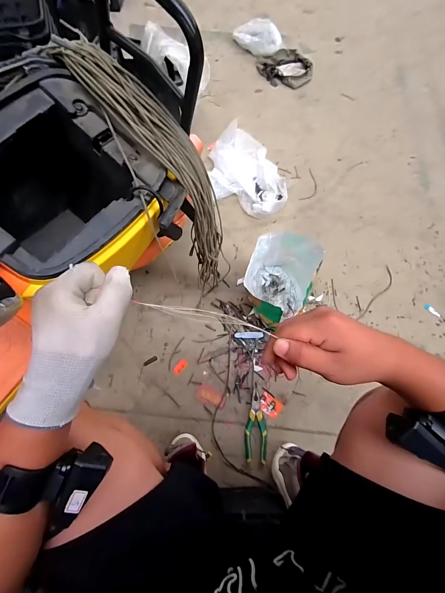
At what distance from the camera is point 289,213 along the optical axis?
3.660 feet

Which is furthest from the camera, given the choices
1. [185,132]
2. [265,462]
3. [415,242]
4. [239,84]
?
[239,84]

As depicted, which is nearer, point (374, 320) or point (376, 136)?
point (374, 320)

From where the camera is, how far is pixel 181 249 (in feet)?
3.120

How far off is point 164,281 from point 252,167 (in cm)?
62.7

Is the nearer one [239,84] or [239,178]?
[239,178]

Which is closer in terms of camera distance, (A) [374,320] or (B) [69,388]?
(B) [69,388]

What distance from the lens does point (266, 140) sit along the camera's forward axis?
4.230ft

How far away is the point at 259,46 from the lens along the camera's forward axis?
4.876 feet

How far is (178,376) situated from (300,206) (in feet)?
2.677

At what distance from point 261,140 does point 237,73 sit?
1.670ft

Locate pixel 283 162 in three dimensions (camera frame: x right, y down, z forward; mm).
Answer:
(277, -610, 1248)

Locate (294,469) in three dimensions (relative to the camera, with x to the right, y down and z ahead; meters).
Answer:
(0.168, 0.406, 0.643)

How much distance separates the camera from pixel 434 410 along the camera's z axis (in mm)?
273

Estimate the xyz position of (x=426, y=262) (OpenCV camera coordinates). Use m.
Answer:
(0.774, -0.129, 1.043)

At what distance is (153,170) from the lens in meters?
0.457

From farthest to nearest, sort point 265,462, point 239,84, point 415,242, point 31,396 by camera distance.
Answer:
point 239,84 > point 415,242 > point 265,462 > point 31,396

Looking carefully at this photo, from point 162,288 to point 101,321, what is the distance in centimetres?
74.3

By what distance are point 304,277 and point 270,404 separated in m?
0.421

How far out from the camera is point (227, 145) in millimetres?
1222

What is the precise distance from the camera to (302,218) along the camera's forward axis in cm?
108.6

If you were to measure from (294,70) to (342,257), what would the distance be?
109.8cm

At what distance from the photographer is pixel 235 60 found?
59.08 inches
